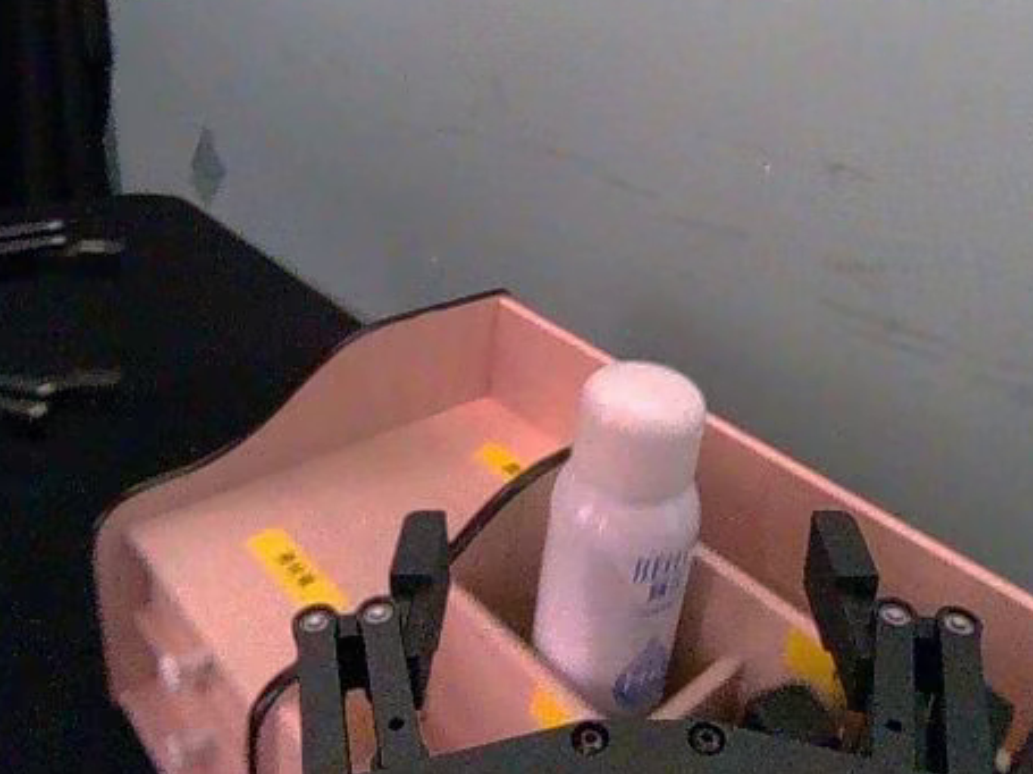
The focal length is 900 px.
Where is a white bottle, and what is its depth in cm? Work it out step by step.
Location: (620, 541)
Opposite edges: (548, 525), (696, 547)
Size in the image = √((696 - 548)² + (547 - 525)²) = 150 px
True size ≈ 4.3 cm
Distance from the camera = focal length · true size / size in the image = 900 · 4.3 / 150 = 25.8 cm
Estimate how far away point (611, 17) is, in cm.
47.0
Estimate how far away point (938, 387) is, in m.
0.385
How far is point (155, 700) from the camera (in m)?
0.350
